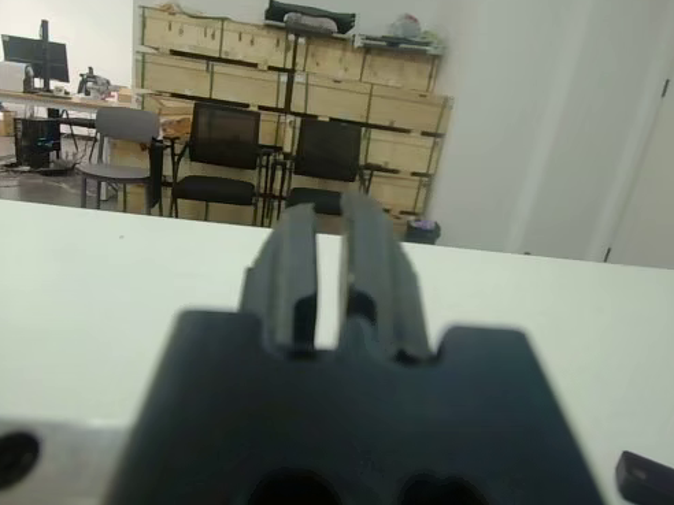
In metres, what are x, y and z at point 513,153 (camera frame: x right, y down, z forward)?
(1.156, -0.650, 2.678)

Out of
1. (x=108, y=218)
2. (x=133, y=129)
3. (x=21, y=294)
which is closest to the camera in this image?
(x=21, y=294)

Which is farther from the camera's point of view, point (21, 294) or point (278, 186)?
point (278, 186)

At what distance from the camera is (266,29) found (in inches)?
102.90

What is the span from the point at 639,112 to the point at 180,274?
9.768ft

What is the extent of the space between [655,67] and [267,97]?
2.375m

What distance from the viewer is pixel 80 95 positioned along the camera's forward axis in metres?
3.152

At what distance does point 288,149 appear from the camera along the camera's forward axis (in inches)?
107.69

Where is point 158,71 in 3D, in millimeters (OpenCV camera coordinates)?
(-1170, -1186, 2590)

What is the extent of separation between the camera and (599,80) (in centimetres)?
245.7

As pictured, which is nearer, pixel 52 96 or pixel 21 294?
pixel 21 294

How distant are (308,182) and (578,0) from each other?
195.1cm

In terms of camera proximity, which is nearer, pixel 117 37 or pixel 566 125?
pixel 566 125

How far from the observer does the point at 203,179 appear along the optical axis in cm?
236.0

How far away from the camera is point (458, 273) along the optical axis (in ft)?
1.929

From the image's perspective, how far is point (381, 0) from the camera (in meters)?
2.765

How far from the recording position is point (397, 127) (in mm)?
2864

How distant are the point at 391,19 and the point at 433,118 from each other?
29.35 inches

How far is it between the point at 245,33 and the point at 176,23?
17.57 inches

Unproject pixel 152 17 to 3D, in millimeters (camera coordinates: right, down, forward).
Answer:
(-1181, -1512, 2523)

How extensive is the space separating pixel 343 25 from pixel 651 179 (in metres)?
2.098

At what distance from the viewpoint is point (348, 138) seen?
2.704m

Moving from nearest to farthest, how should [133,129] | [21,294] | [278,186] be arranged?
1. [21,294]
2. [133,129]
3. [278,186]
